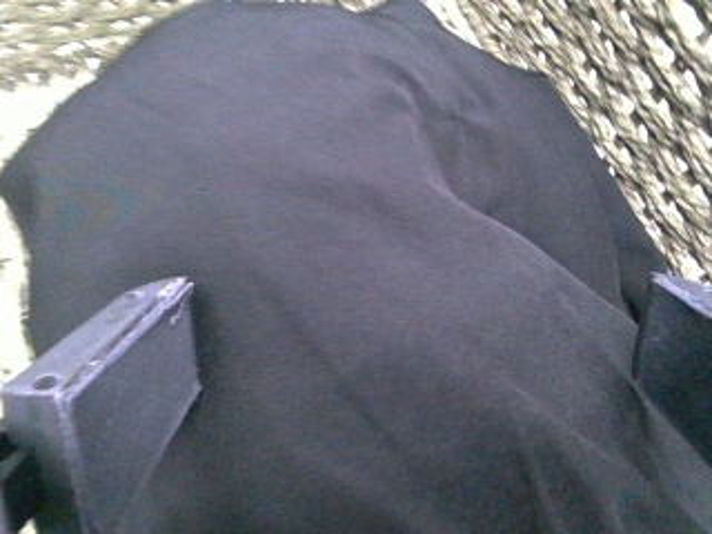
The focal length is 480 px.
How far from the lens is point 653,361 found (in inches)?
3.31

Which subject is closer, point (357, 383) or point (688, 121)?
point (357, 383)

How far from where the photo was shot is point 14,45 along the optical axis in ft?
0.654

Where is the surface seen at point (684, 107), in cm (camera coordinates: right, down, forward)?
(8.9, -4.3, 12.8)

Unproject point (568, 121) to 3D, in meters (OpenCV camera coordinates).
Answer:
(0.070, -0.048, 0.157)

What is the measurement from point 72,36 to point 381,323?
20.4cm

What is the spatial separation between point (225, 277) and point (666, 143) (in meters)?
0.129

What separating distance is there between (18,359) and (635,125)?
8.54 inches

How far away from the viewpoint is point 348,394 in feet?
0.259

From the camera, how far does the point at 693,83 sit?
124mm

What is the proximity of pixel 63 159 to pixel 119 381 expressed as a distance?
6.4 cm

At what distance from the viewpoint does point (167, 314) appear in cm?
8.1

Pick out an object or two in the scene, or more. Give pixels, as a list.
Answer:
- black garment (361, 277)

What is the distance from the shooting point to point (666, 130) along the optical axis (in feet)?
0.444

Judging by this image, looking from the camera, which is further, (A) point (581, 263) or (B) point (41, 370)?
(A) point (581, 263)

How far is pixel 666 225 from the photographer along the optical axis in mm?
146

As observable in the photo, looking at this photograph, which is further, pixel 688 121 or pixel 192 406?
pixel 688 121

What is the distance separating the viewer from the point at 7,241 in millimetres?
184
